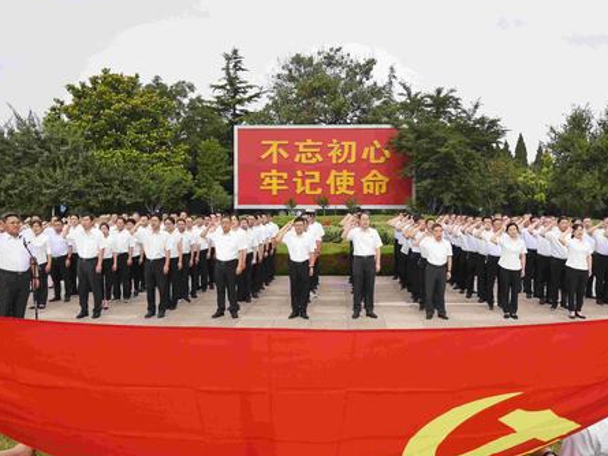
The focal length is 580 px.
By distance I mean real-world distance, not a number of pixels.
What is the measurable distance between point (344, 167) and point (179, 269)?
756 inches

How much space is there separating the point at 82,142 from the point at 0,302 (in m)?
17.3

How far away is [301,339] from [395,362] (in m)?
0.35

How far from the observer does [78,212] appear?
22.9 meters

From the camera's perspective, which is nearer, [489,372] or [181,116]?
[489,372]

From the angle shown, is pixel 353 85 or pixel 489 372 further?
pixel 353 85

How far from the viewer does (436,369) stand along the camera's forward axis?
208 centimetres

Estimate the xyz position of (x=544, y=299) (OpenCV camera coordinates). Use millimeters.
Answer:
(5195, 1555, 12721)

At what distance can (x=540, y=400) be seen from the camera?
2.10 meters

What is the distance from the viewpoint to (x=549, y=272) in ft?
40.7

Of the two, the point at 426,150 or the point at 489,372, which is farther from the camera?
the point at 426,150

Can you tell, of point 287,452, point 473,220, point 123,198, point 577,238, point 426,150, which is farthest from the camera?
point 426,150

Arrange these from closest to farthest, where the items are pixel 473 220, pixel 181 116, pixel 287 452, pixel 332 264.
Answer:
pixel 287 452 → pixel 473 220 → pixel 332 264 → pixel 181 116

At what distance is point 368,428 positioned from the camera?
81.7 inches

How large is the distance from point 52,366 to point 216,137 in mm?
39289

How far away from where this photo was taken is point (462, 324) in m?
9.80

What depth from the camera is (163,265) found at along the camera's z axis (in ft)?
34.8

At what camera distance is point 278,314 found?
11069 mm

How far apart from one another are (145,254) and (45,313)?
2.44m

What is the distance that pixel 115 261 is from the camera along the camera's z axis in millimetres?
11603

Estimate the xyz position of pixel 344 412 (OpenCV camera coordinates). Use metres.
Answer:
(0.15, 0.66, 2.07)

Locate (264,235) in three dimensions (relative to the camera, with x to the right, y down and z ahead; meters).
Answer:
(-0.96, 0.18, 14.04)

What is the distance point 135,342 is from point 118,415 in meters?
0.28
